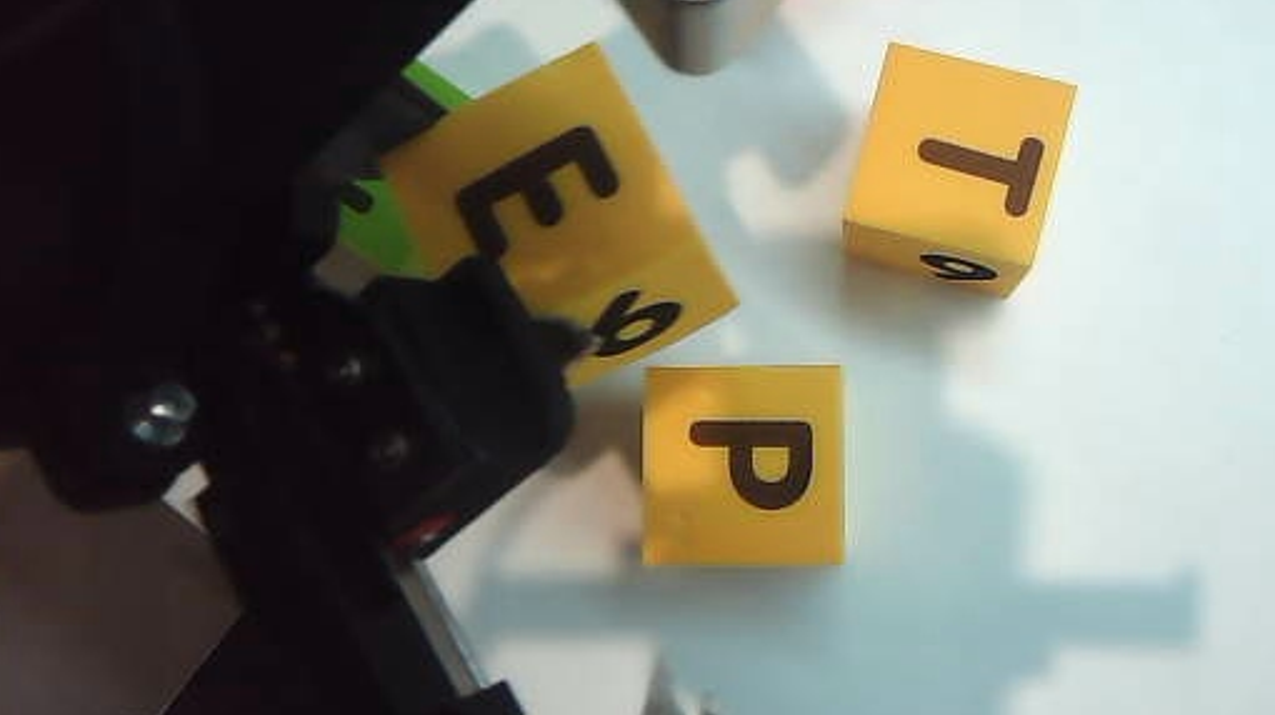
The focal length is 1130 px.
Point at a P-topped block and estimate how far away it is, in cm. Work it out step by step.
Pixel: (743, 461)
Endpoints: (643, 465), (841, 465)
Apparent size = 841 - 643 = 198 px
True size ≈ 5.0 cm
Depth = focal length × true size / apparent size = 1130 × 5.0 / 198 = 28.5 cm
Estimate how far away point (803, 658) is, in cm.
32.5
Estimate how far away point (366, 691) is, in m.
0.13
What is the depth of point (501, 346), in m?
0.15
